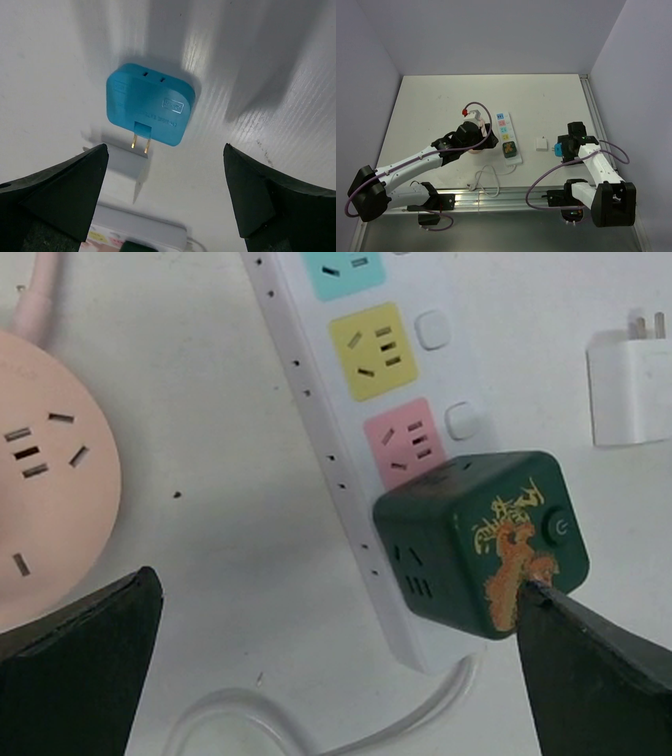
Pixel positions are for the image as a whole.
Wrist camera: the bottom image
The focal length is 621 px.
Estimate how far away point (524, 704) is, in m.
0.344
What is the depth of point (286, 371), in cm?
26.5
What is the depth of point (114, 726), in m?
0.124
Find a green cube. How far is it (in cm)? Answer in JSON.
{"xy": [483, 541], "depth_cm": 21.4}
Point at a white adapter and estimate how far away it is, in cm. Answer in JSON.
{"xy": [636, 388], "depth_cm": 33.2}
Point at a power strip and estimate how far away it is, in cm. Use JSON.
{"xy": [361, 301], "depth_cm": 25.2}
